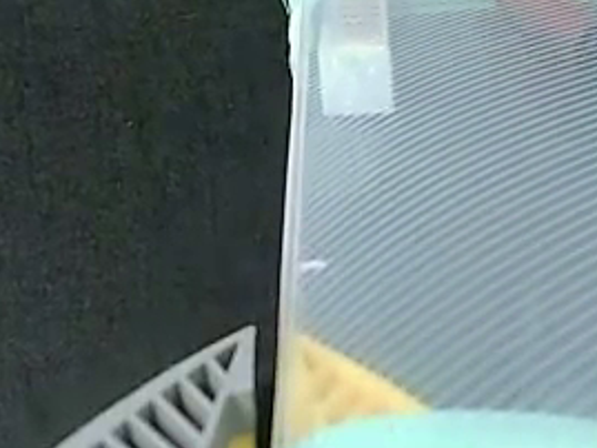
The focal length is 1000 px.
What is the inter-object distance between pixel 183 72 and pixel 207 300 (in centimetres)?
6.8

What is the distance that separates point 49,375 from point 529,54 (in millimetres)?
168

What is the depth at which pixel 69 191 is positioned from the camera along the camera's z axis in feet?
0.99

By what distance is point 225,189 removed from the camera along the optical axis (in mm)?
296

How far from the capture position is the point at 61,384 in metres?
0.30

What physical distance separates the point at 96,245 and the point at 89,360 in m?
0.03

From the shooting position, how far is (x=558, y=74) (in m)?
0.24

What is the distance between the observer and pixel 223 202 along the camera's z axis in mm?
296

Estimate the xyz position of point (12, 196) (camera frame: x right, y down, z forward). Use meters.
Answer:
(-0.086, -0.008, 0.306)

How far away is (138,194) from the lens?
0.30m

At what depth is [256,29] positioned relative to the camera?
0.970ft

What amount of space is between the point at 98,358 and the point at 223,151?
0.07 meters

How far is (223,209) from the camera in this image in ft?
0.97

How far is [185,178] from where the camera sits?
29.8 cm

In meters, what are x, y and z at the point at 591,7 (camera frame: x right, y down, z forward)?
(0.073, -0.054, 0.246)

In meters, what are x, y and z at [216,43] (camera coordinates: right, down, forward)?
(-0.024, -0.054, 0.297)
